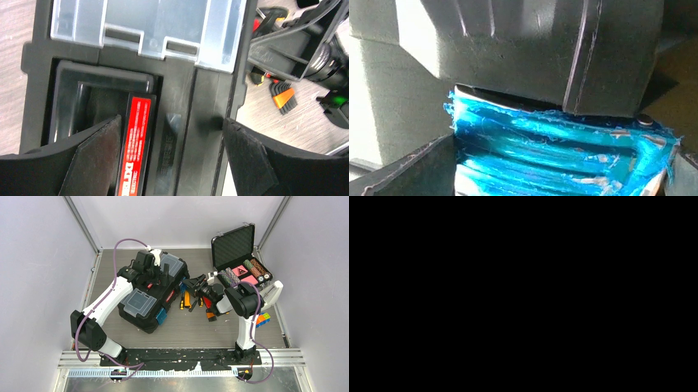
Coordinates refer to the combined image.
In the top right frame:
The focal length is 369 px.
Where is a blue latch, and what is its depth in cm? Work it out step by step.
Location: (544, 189)
Edges: (457, 159), (664, 175)
Size in pixels = √((664 − 457)² + (175 − 159)²) = 208 px
Real size ≈ 8.1 cm
Distance from the camera = focal length × real size / size in pixels = 369 × 8.1 / 208 = 14.4 cm
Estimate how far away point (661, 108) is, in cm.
16.0
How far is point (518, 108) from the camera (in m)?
0.129
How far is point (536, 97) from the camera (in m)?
0.125
